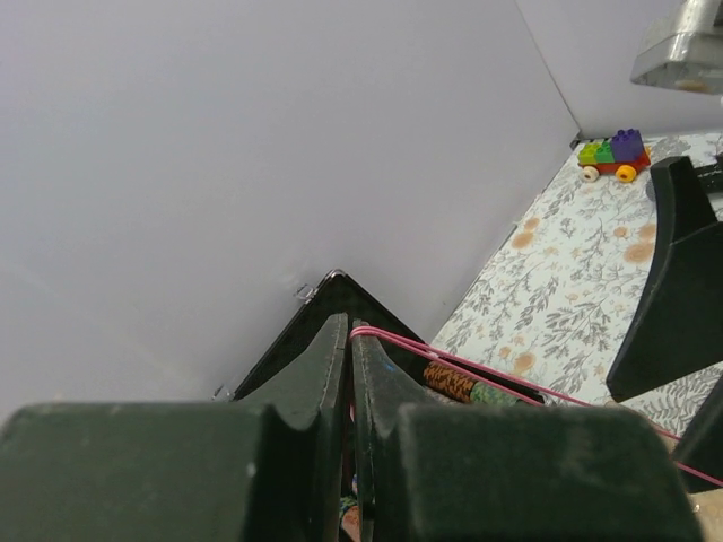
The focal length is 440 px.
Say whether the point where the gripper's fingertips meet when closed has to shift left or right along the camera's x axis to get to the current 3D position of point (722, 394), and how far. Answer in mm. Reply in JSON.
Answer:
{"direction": "right", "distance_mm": 129}

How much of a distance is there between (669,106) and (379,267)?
0.555 metres

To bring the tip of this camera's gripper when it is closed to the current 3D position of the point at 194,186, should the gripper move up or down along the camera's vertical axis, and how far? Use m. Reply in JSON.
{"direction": "up", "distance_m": 0.132}

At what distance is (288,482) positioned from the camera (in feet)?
0.136

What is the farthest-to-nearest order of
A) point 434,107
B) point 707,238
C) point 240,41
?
point 434,107 → point 240,41 → point 707,238

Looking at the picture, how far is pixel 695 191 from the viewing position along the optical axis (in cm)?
20.5

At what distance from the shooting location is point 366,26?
642mm

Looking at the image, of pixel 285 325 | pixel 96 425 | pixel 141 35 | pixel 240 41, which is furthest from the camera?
pixel 285 325

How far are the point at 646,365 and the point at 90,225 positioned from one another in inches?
22.02

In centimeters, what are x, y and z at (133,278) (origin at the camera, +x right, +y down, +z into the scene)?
(-27.5, 0.4, 55.5)

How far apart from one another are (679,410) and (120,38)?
0.740 m

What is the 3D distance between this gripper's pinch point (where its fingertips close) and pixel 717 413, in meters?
0.131

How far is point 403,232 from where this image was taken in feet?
2.407

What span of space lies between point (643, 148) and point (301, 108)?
537 mm

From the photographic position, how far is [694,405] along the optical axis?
456 mm

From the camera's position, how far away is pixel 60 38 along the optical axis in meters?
0.477

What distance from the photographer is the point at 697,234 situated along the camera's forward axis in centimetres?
20.6

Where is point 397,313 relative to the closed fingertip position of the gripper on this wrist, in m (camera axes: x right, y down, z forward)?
(0.077, 0.047, 0.604)

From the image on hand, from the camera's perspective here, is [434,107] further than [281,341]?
Yes

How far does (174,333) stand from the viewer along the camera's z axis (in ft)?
1.931

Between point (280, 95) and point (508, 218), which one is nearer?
point (280, 95)

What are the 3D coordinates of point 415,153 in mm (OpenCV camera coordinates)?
(101, -198, 718)

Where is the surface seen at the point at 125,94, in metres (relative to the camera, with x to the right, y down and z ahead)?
(-0.266, -0.213, 0.515)

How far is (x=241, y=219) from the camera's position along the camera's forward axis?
60.6 cm

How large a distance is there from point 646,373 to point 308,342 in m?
0.470

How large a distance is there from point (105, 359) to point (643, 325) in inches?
22.50

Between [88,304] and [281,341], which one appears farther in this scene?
[281,341]
